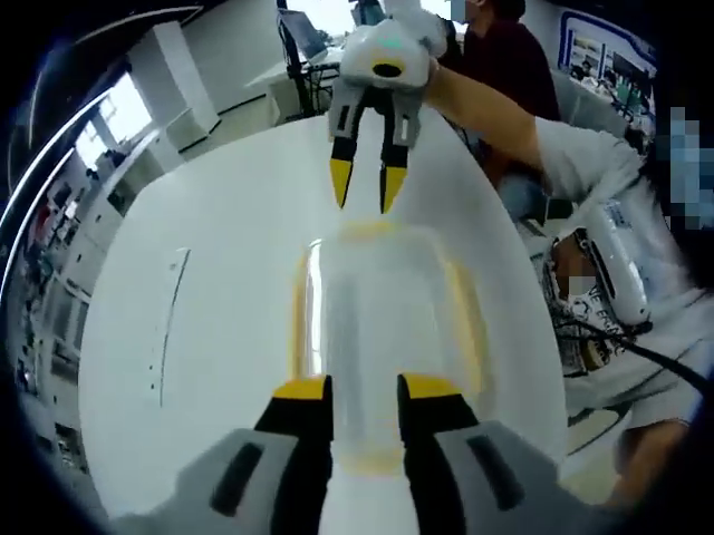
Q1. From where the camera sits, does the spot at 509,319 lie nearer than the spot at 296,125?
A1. yes

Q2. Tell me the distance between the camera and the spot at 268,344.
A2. 25.9 cm

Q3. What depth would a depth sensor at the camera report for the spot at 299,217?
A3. 35.8 cm

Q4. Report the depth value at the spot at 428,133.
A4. 45.1 cm

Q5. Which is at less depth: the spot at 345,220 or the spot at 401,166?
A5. the spot at 401,166

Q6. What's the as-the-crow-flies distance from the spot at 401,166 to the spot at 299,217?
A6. 20.6 cm

